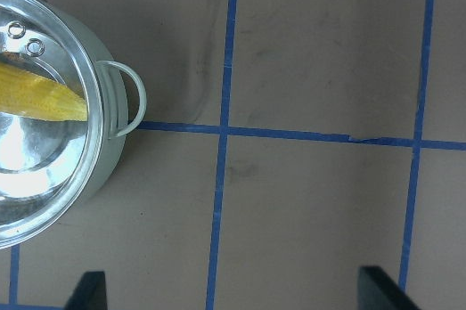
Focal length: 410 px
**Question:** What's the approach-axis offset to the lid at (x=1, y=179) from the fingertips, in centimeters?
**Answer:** 27.2 centimeters.

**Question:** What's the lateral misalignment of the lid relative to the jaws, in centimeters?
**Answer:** 21.9 centimeters left.

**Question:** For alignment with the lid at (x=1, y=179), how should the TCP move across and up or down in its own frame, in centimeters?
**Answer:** 21.9 centimeters left and 2.4 centimeters down.

